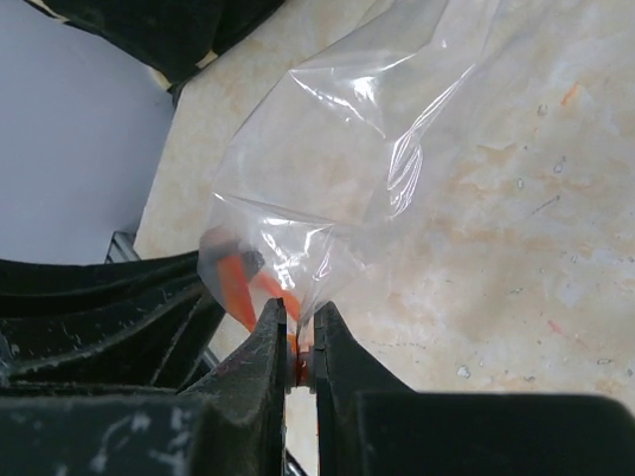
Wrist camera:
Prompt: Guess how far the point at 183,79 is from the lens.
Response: 0.612 meters

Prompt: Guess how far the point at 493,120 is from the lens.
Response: 0.313 meters

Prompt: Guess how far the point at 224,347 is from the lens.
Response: 0.501 meters

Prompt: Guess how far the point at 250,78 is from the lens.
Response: 0.519 meters

